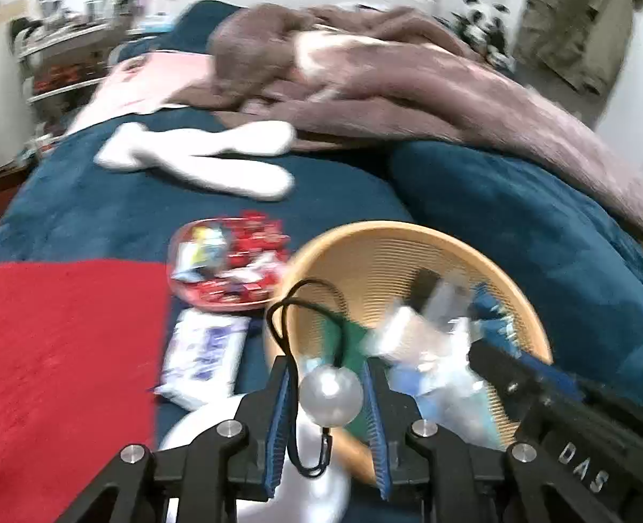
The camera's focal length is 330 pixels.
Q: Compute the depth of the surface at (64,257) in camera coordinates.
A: 35.9 centimeters
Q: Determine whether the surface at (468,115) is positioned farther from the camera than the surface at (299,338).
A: yes
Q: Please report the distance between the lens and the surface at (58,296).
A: 31.8 centimeters
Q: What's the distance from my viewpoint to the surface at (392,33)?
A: 87.5 centimeters
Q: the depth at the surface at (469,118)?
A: 45.1 centimeters
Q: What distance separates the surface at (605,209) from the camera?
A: 41.6 centimeters
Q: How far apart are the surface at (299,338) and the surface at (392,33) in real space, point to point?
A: 103.5 centimeters
